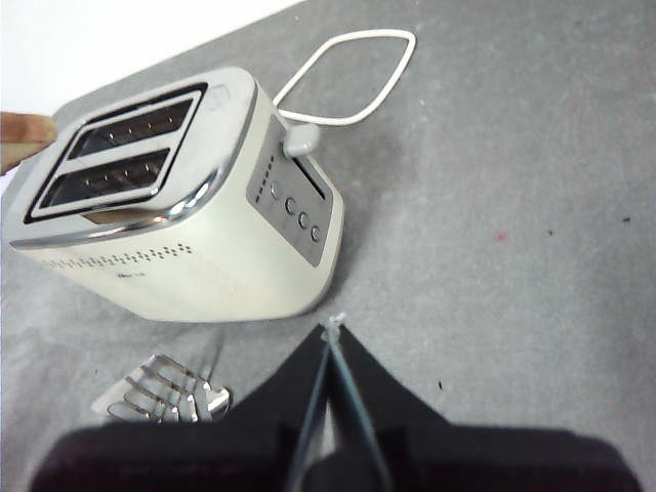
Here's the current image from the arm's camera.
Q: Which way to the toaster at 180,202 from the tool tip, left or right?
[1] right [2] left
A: 2
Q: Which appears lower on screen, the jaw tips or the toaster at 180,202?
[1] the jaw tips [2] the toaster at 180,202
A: 1
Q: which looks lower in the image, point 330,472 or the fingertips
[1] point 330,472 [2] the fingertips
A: 1
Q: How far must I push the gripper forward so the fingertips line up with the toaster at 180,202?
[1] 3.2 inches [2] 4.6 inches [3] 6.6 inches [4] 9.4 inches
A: 3
